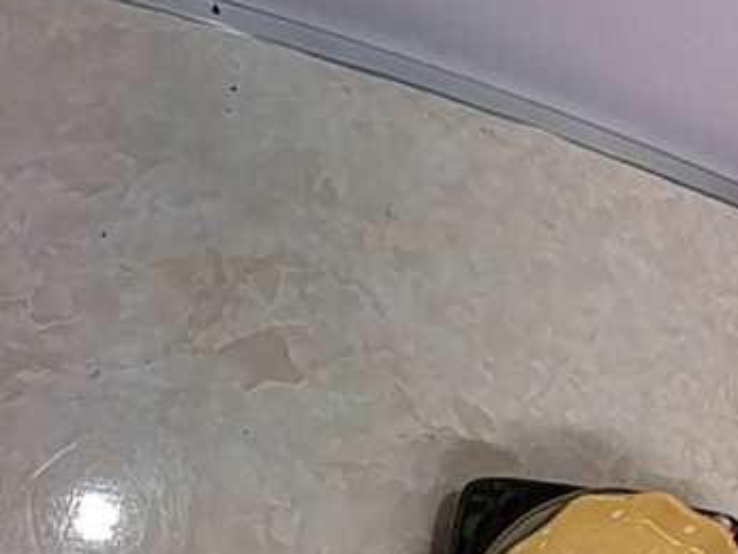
how far is the spot at column 396, row 311 from the spot at column 148, row 514 in real life Answer: 0.162m
How far does the spot at column 512, row 315 sit from the spot at column 332, row 490? Answer: 0.146m
How far is the spot at column 711, row 270 to the spot at column 174, row 411? Answer: 0.373m
Depth reading at the spot at column 332, row 490? Answer: 0.342m
How much further from the camera does the spot at column 711, row 270 appear to be than the spot at column 396, row 311? Answer: 0.104m
Could you estimate how much farther the spot at column 512, row 315 is from the camera than the spot at column 148, row 514? Answer: 0.110m
Which is nearer to the camera, would you say: the spot at column 174, row 411 or the spot at column 570, row 9? Answer: The spot at column 174, row 411
